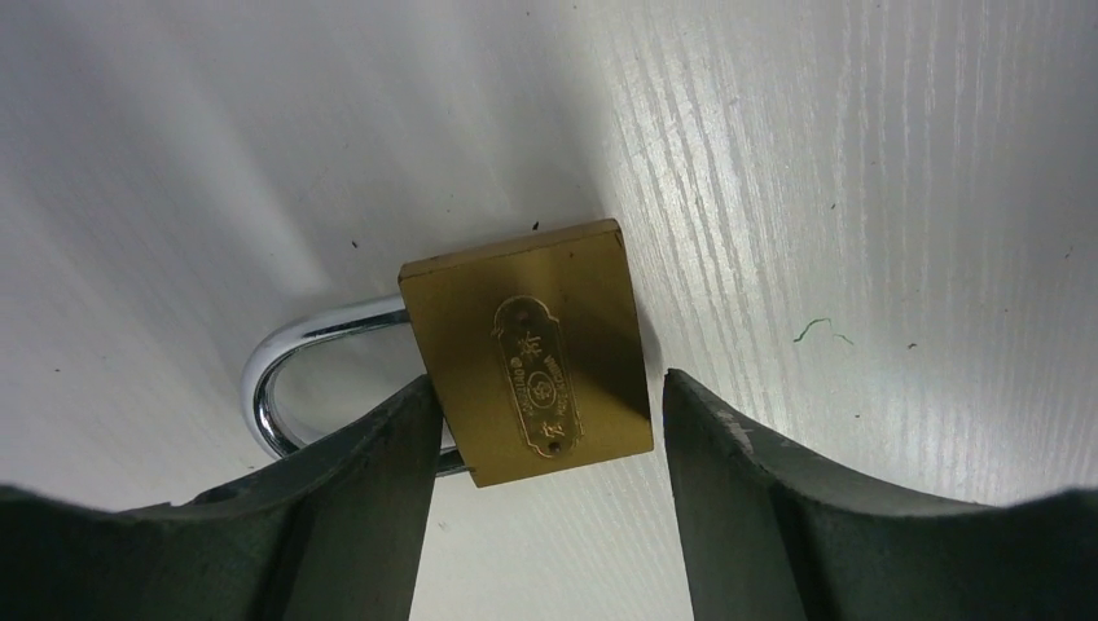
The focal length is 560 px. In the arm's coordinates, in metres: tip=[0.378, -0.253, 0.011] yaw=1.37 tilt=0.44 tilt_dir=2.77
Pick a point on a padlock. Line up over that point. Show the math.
Padlock: at (519, 311)
Where the gripper would land: (550, 382)
Error right in the picture: about -0.008 m
Error up in the picture: about 0.027 m
Picture right, in the arm's axes = (cos(yaw), sin(yaw)) = (cos(1.37), sin(1.37)) = (0.199, 0.980)
Picture up, in the arm's axes = (-sin(yaw), cos(yaw)) = (-0.980, 0.199)
Move = error right * picture right + error up * picture up = -0.008 * (0.199, 0.980) + 0.027 * (-0.980, 0.199) = (-0.028, -0.002) m
Target = tip + move = (0.378, -0.253) + (-0.028, -0.002) = (0.350, -0.255) m
Distance to move = sqrt((-0.028)^2 + (-0.002)^2) = 0.028 m
Lined up before moving (within 0.02 m)? 0.028 >= 0.02, so no
